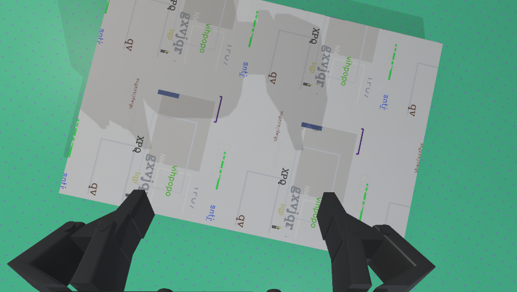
In gripper-forward terms, how far away is point (172, 239) from the tips? 11mm forward.
In gripper-forward terms, how far away is the book @ (252, 115) from the tips? 56mm forward.
In gripper-forward terms, how far away is point (80, 168) from the tips? 32mm forward.
In gripper-forward terms, how far away is point (219, 139) from the tips? 45mm forward.
